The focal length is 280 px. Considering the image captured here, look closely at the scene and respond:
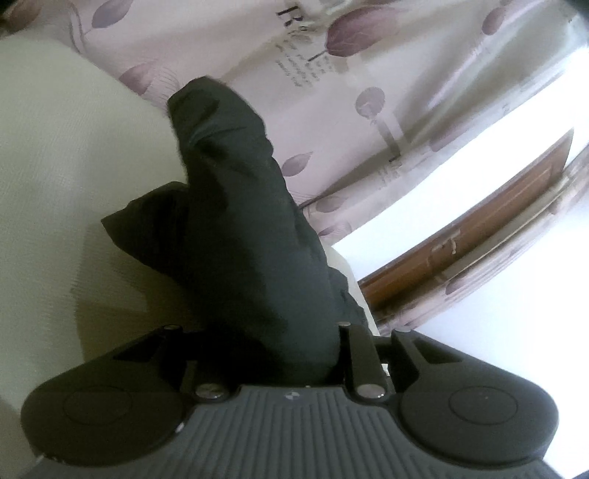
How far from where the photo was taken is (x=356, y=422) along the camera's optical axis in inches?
1.94

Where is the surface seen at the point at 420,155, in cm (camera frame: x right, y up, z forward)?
(32.3, 22.9, 59.6)

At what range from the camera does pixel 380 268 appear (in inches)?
49.74

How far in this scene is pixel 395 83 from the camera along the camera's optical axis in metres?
0.491

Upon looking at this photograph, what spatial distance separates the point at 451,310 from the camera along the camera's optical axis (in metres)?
1.713

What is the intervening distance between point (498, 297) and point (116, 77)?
7.489 ft

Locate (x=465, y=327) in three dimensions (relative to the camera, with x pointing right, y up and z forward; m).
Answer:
(1.272, -0.581, 1.638)

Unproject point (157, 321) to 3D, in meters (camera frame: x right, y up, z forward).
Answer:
(-0.111, -0.061, 0.203)

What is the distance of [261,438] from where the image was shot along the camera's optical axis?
0.045 m

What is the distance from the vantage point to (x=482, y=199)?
1.039 m

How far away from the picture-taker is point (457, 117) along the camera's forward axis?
54.4 centimetres

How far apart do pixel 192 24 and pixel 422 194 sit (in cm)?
86.6

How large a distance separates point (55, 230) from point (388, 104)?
2.132ft

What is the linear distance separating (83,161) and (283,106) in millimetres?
388

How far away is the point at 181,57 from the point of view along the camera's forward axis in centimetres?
35.6

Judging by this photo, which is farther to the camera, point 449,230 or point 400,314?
point 400,314

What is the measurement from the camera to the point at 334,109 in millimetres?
527

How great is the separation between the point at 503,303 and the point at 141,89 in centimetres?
225.6

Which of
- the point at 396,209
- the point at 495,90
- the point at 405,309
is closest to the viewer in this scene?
the point at 495,90

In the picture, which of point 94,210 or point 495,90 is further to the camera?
point 495,90

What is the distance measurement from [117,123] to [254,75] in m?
0.245

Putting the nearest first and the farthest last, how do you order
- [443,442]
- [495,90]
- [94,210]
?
[443,442] → [94,210] → [495,90]

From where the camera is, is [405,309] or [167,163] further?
[405,309]
